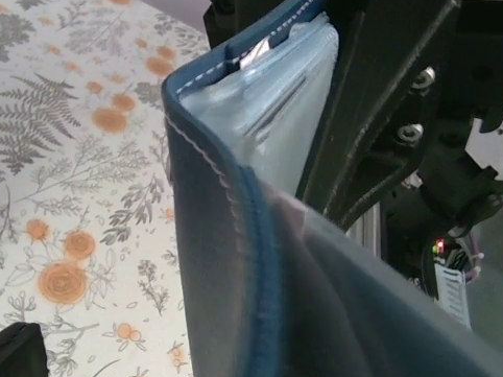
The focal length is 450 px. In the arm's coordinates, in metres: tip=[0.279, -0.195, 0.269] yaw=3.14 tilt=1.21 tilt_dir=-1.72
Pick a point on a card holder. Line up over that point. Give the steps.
Card holder: pixel (319, 333)
Spot straight below the gripper: below the picture
Offset right in the picture: about -0.003 m
Offset up in the picture: about -0.016 m (as if seen from straight overhead; perspective puts the point's pixel above the landing spot)
Picture right, in the arm's axes = (cos(yaw), sin(yaw)) = (cos(3.14), sin(3.14)) = (-1.000, 0.002)
Picture up, in the arm's axes = (-sin(yaw), cos(yaw)) = (-0.002, -1.000)
Move = offset right * picture right + offset up * picture up = -0.003 * (-1.000, 0.002) + (-0.016) * (-0.002, -1.000) = (0.003, 0.016) m
Goal = tip + move = (0.279, -0.195) + (0.003, 0.016) = (0.282, -0.179) m
Length of the move = sqrt(0.003^2 + 0.016^2) = 0.016 m
Lined up before the move (within 0.02 m)? 0.016 < 0.02, so yes
